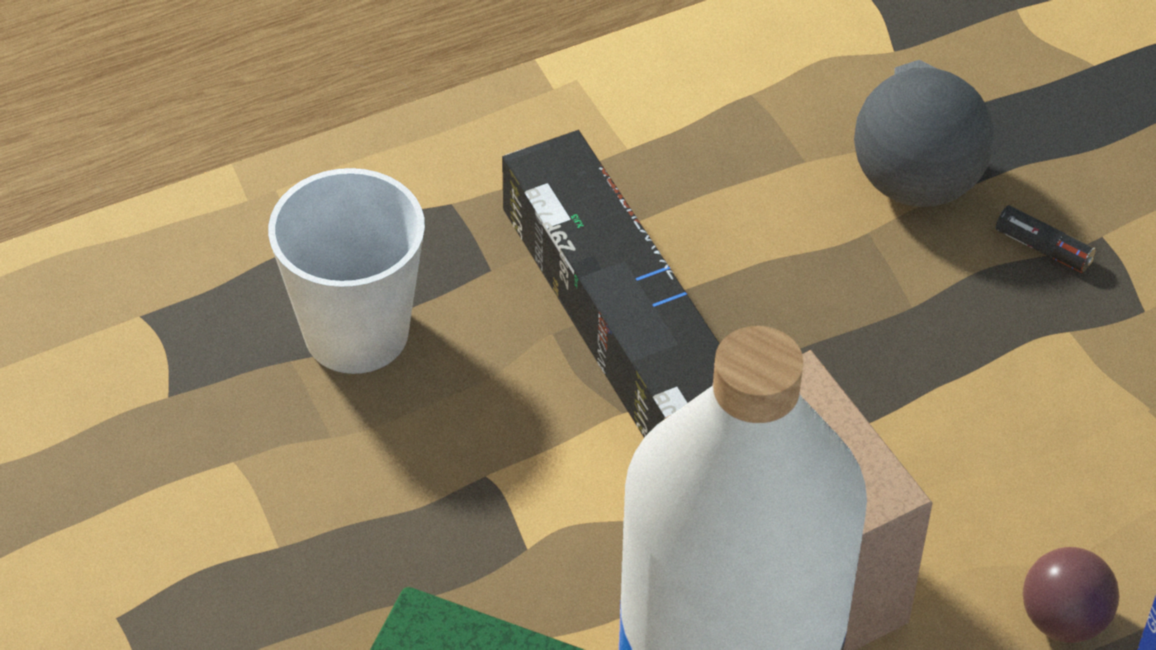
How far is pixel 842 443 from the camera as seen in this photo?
94.7cm

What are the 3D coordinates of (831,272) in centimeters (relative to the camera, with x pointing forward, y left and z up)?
(131.6, -12.8, 2.6)

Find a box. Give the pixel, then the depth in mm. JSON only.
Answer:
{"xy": [608, 277], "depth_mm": 1258}

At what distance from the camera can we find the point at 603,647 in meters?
1.176

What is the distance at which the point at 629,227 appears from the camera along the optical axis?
1.278 metres

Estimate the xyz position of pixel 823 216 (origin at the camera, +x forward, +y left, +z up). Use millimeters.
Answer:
(1339, -126, 56)

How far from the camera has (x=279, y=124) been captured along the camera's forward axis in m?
2.307

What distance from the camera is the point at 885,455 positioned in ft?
3.691

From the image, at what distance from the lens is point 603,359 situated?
4.155 feet

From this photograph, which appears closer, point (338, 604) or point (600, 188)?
point (338, 604)

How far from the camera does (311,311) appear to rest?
4.041 ft

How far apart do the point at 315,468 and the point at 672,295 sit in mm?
190

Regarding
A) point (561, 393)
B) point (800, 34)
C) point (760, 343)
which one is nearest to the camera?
point (760, 343)

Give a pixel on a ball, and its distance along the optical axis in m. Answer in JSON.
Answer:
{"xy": [1071, 594], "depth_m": 1.150}

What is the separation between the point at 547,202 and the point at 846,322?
0.527 ft

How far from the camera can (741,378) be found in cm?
88.1

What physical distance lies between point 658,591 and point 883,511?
0.633 feet

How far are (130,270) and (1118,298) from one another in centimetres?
49.7

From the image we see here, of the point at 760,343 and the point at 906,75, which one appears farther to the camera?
the point at 906,75
